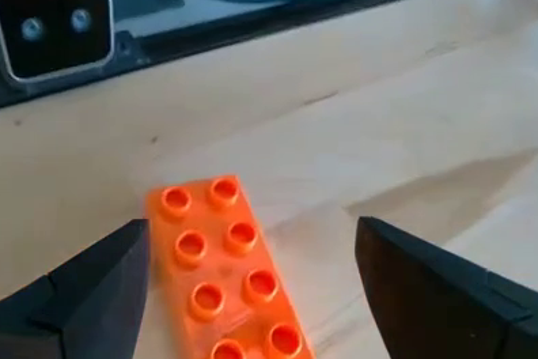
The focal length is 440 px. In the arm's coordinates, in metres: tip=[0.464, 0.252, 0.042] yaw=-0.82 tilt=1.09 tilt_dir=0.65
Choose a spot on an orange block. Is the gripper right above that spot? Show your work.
Orange block: pixel (245, 350)
Spot straight below the gripper: (237, 279)
Error right in the image ≈ 0.002 m
Error up in the image ≈ -0.020 m
Image right, in the arm's axes = (cos(yaw), sin(yaw)) = (cos(-0.82), sin(-0.82)) = (0.682, -0.731)
Image up, in the arm's axes = (-sin(yaw), cos(yaw)) = (0.731, 0.682)
Move = error right × image right + error up × image up = 0.002 × (0.682, -0.731) + (-0.020) × (0.731, 0.682) = (-0.013, -0.015) m
Goal = tip + move = (0.464, 0.252) + (-0.013, -0.015) = (0.451, 0.237) m
Distance to move = √((-0.013)² + (-0.015)²) = 0.01985 m
Lined up (within 0.02 m)? 0.01985 < 0.02, so yes
